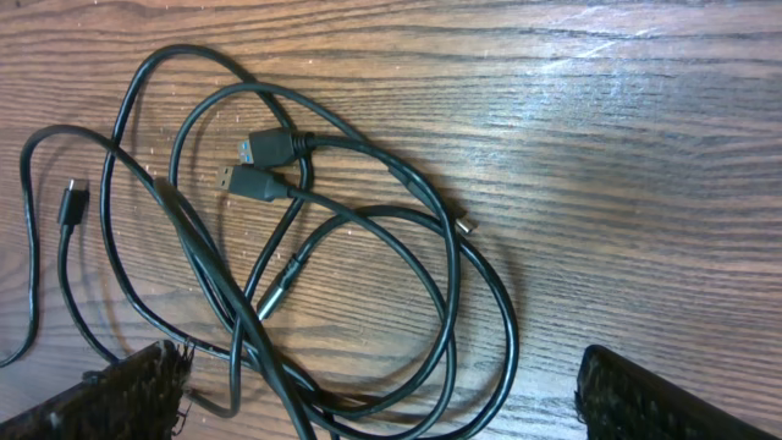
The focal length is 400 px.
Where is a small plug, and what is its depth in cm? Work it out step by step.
Location: (75, 194)
Endpoints: (69, 225), (79, 180)
Size in the image = √((79 − 69)² + (225 − 180)²) = 46 px
Actual size ≈ 2.9 cm
Depth = focal length × actual size / size in the image = 400 × 2.9 / 46 = 25.2 cm
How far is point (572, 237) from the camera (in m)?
0.143
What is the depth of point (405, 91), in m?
0.158
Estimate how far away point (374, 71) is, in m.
0.162
